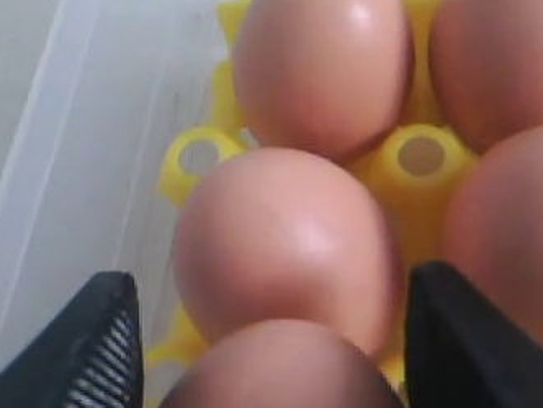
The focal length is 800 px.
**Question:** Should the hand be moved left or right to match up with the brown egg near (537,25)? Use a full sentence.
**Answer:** To center on the brown egg near (537,25), the arm must translate right.

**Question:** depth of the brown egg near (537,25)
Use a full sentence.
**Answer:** Measured from the camera, the brown egg near (537,25) is 152 millimeters away.

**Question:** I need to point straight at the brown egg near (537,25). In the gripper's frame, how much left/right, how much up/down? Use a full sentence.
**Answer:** To center the brown egg near (537,25) on the tool axis, the gripper moves 51 millimeters to the right and 34 millimeters up.

